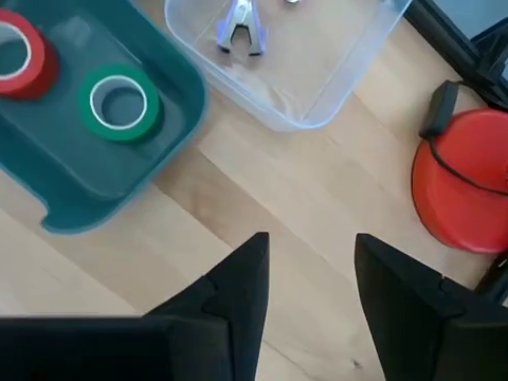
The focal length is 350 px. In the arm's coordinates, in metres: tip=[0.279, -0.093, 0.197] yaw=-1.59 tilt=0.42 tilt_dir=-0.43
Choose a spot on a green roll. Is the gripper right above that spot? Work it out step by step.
Green roll: at (113, 77)
Spot straight below the gripper: (254, 214)
Error right in the image: about -0.116 m
Error up in the image: about 0.111 m
Image right, in the arm's axes = (cos(yaw), sin(yaw)) = (cos(-1.59), sin(-1.59)) = (-0.019, -1.000)
Image up, in the arm's axes = (-sin(yaw), cos(yaw)) = (1.000, -0.019)
Move = error right * image right + error up * image up = -0.116 * (-0.019, -1.000) + 0.111 * (1.000, -0.019) = (0.113, 0.114) m
Target = tip + move = (0.279, -0.093) + (0.113, 0.114) = (0.392, 0.021) m
Length of the move = sqrt(0.113^2 + 0.114^2) = 0.161 m
Lined up (within 0.02 m)? 0.161 >= 0.02, so no
